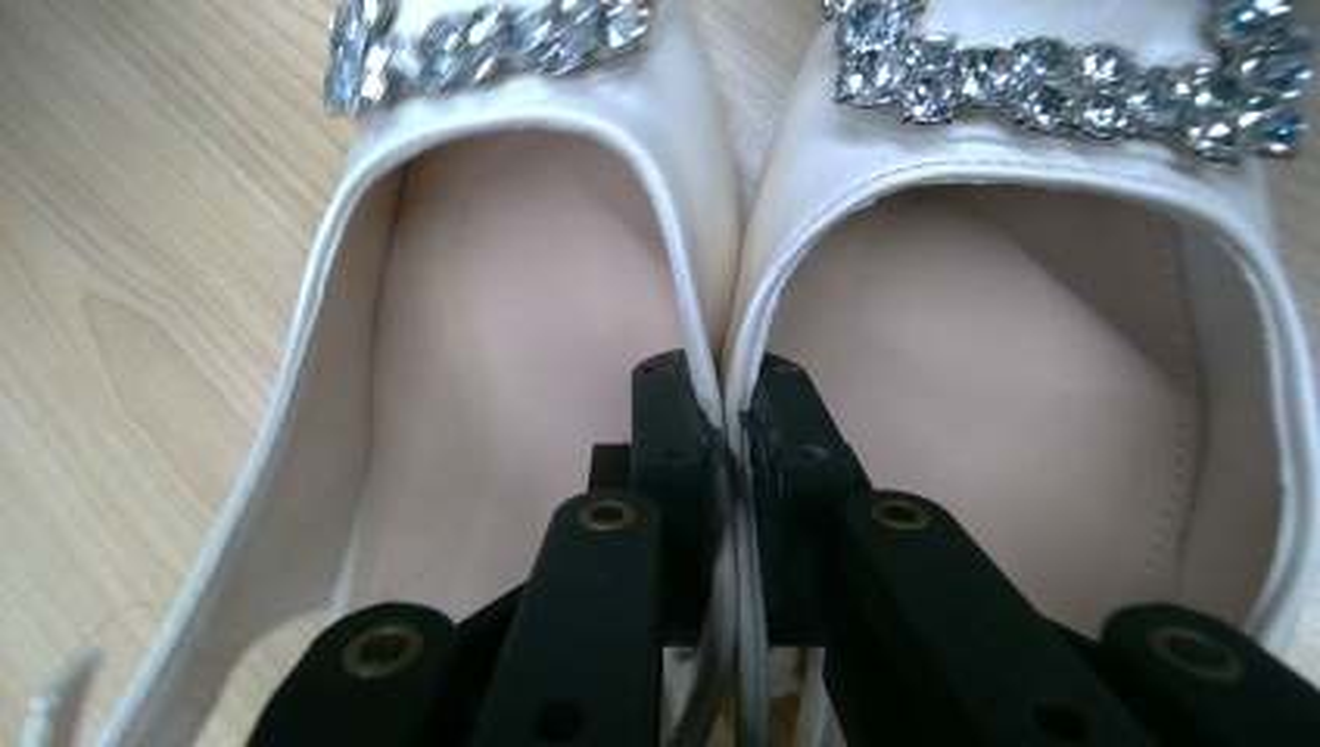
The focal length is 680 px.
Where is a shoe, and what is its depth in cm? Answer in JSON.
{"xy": [1016, 284], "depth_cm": 11.4}
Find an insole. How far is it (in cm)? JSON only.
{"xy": [982, 328], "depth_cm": 11.5}
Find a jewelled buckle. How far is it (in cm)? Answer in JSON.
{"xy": [1060, 85], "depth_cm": 8.4}
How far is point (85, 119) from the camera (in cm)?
17.7
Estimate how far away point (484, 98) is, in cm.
10.3
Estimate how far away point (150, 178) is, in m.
0.17
